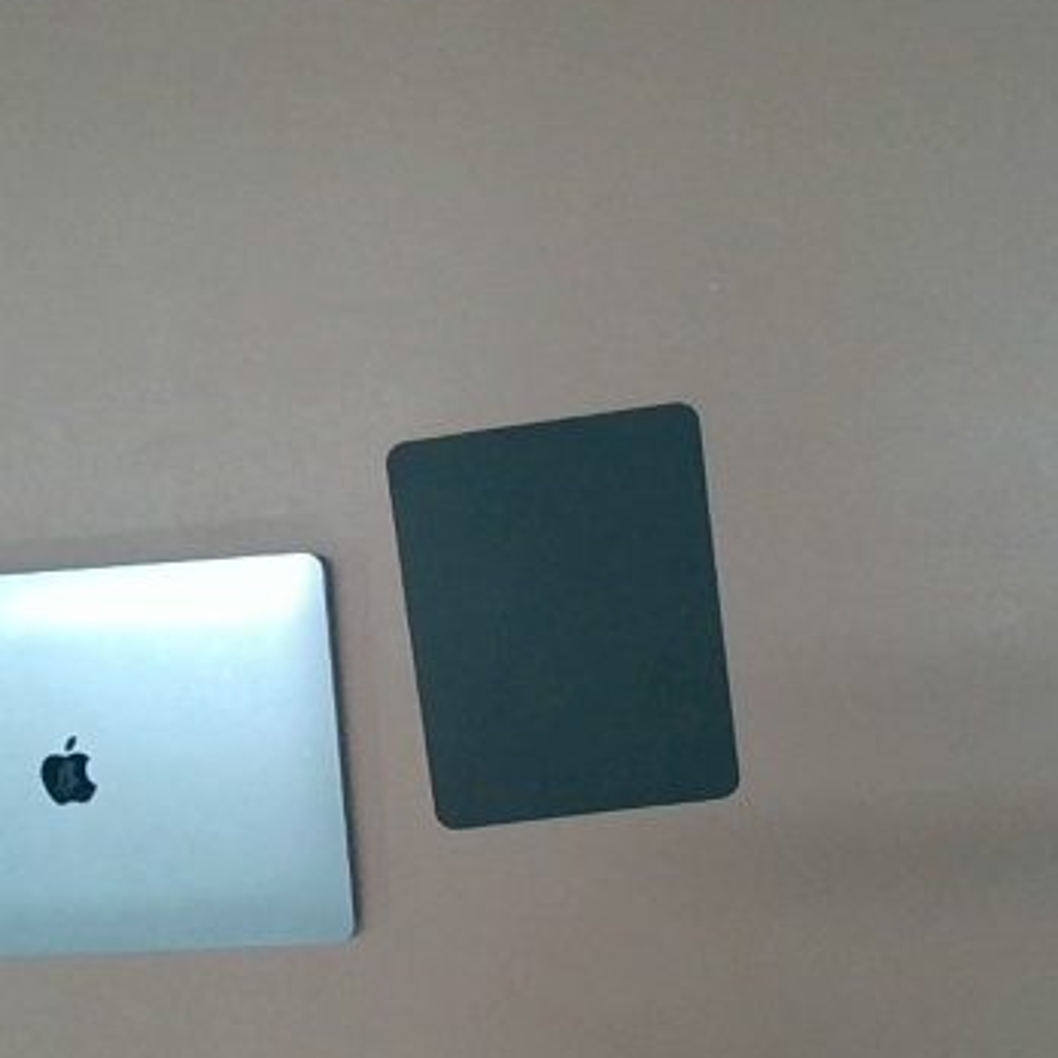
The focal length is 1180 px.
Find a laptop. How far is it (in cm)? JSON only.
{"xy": [65, 761], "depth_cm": 64.6}
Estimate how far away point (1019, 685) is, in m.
0.618
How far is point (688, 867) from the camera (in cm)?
64.0
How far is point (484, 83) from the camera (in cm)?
59.5
